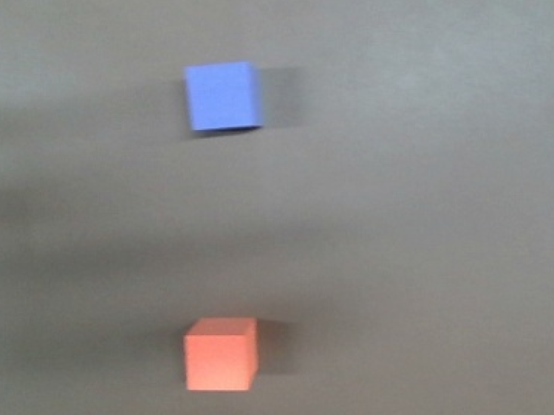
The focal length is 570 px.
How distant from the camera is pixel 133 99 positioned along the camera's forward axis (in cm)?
62.4

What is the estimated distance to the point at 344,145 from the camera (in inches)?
23.59

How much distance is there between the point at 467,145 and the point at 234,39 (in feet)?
0.868

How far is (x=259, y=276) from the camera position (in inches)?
24.90

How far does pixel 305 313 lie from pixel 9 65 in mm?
410

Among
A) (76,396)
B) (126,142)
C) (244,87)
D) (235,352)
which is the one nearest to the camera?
(244,87)

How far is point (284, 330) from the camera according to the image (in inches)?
25.07

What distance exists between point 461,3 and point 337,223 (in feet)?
0.843

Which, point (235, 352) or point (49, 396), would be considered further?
point (49, 396)

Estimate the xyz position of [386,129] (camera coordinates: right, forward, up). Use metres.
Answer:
(0.114, 0.591, 0.081)

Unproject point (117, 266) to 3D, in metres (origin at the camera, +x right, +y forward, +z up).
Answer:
(-0.175, 0.653, -0.066)

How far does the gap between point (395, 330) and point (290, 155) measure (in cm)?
22.3

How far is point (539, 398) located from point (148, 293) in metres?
0.455

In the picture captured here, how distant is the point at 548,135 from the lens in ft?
1.861

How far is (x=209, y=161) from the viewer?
2.043 feet

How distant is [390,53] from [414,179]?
0.131 meters

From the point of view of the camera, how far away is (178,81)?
61.5cm

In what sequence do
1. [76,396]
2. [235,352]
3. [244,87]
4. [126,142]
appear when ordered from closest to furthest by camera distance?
[244,87], [235,352], [126,142], [76,396]

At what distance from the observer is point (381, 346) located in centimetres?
62.3

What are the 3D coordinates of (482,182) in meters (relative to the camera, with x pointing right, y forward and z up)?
(0.216, 0.584, 0.027)

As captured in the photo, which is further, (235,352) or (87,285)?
(87,285)

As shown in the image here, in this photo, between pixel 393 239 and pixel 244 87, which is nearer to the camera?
pixel 244 87

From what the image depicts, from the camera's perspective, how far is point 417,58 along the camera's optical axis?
576 mm
